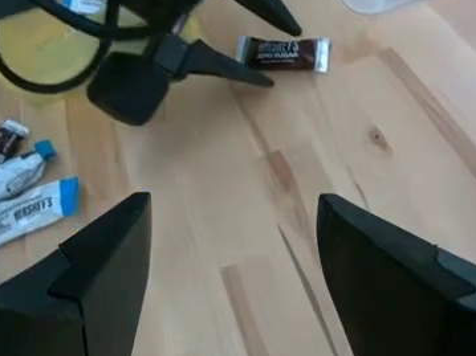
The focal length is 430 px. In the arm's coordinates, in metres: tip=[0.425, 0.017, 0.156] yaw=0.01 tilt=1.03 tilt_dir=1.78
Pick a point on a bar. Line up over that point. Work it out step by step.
Bar: at (285, 52)
Spot straight below the gripper: (312, 346)
Error right in the picture ≈ 0.012 m, ignoring height (the point only appears left of the landing spot because of the viewpoint)
Error up in the picture ≈ 0.204 m
Picture right, in the arm's axes = (cos(yaw), sin(yaw)) = (cos(0.01), sin(0.01)) = (1.000, 0.010)
Picture up, in the arm's axes = (-sin(yaw), cos(yaw)) = (-0.010, 1.000)
Move = error right × picture right + error up × picture up = 0.012 × (1.000, 0.010) + 0.204 × (-0.010, 1.000) = (0.010, 0.204) m
Target = tip + move = (0.425, 0.017) + (0.010, 0.204) = (0.435, 0.221) m
Length of the move = √(0.010² + 0.204²) = 0.204 m
Lined up before moving (within 0.02 m)? 0.204 ≥ 0.02, so no
